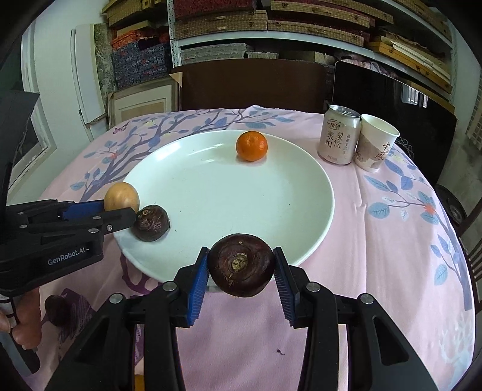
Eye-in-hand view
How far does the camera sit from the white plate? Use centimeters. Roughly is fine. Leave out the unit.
22
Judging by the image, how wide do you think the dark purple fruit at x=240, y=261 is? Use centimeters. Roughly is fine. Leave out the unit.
4
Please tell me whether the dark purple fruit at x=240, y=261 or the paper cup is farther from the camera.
paper cup
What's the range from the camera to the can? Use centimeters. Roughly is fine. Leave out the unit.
23
